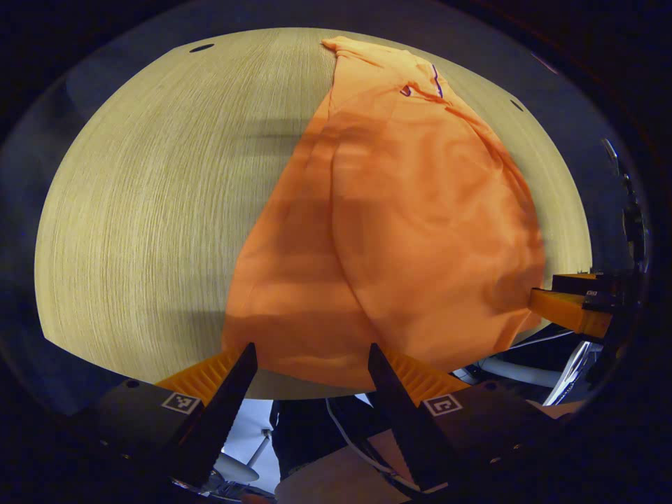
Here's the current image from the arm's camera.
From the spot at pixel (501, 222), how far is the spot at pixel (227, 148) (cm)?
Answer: About 31.4 cm apart.
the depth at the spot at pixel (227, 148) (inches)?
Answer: The spot at pixel (227, 148) sits about 6.9 in away.
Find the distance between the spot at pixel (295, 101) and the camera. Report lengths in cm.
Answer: Its depth is about 19.5 cm.
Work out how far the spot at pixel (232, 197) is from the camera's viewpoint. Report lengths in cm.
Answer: It's roughly 17.3 cm from the lens.
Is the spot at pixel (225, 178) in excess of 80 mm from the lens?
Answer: yes
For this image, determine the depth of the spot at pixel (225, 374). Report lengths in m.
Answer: Roughly 0.094 m from the viewpoint.
